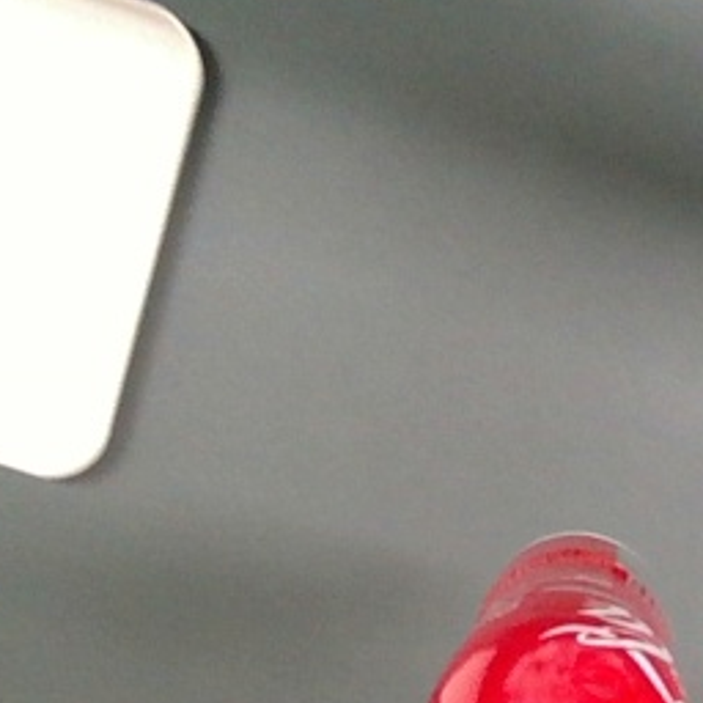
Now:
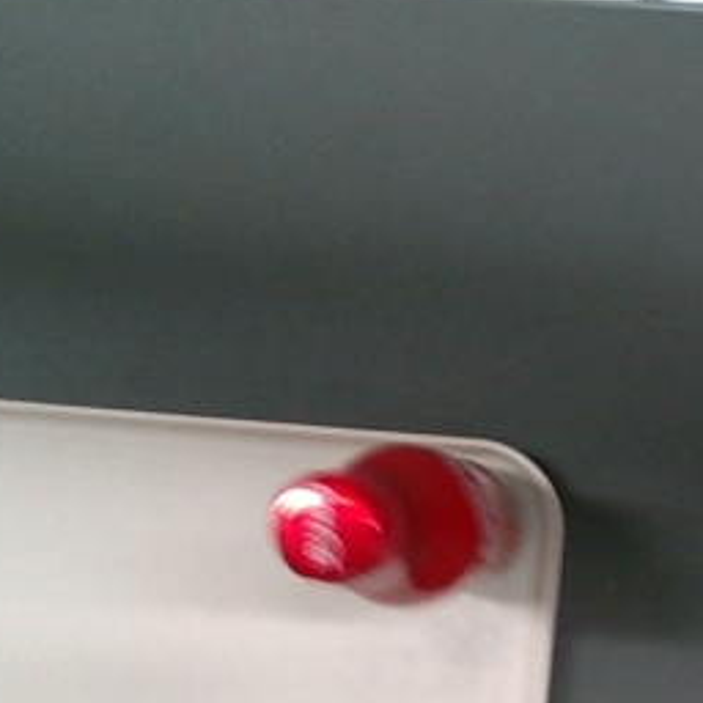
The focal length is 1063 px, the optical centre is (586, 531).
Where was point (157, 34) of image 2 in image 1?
out of view
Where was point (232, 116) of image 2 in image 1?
out of view
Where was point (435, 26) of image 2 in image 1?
out of view
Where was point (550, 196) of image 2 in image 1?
out of view
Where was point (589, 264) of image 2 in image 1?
out of view
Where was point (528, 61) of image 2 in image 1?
out of view
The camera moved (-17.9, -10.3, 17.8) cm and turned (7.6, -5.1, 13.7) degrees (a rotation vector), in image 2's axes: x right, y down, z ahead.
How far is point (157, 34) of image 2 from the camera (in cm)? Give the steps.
Match in image 1: out of view, so can't triangulate
Estimated depth ≈ 44.7 cm
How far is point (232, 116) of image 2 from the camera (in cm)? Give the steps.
Match in image 1: out of view, so can't triangulate
Estimated depth ≈ 44.6 cm
